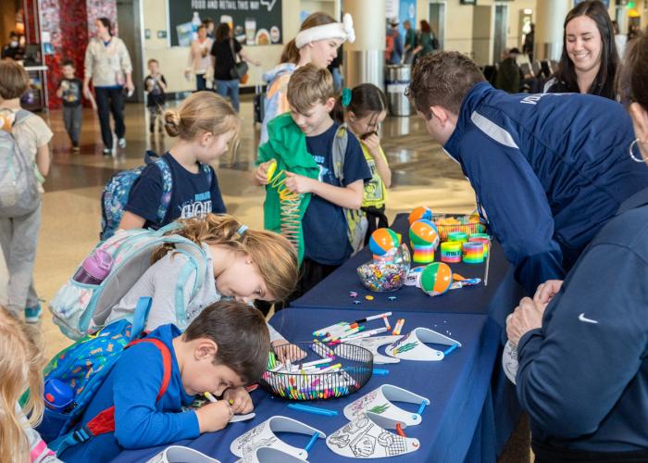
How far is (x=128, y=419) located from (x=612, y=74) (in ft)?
9.97

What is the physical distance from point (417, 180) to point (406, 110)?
718 centimetres

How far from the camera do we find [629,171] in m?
2.32

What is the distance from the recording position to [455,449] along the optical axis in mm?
1962

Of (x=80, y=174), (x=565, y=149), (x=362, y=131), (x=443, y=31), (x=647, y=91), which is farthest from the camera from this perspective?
(x=443, y=31)

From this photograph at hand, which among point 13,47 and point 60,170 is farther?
point 13,47

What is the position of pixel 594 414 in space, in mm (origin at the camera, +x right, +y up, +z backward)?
(456, -308, -1354)

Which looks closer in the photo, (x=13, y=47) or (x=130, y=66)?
(x=130, y=66)

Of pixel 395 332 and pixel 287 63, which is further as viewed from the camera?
pixel 287 63

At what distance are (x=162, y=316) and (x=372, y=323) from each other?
706 mm

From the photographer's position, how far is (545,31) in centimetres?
1861

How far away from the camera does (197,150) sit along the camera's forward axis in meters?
3.04

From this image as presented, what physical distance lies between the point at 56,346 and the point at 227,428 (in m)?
2.54

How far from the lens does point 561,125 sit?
7.74ft

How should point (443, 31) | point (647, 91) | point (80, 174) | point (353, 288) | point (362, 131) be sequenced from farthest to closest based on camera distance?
point (443, 31), point (80, 174), point (362, 131), point (353, 288), point (647, 91)

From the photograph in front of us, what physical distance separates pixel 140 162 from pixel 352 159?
660 cm

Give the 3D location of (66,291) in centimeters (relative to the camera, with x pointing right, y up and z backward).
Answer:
(-75, -17, -232)

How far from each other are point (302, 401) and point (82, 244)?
4.57 meters

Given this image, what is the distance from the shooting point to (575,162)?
2357 millimetres

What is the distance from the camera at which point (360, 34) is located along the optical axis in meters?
11.2

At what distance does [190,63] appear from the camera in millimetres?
14234

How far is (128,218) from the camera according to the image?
2924 millimetres

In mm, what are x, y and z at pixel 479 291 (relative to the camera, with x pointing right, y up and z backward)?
(556, -213, -2867)
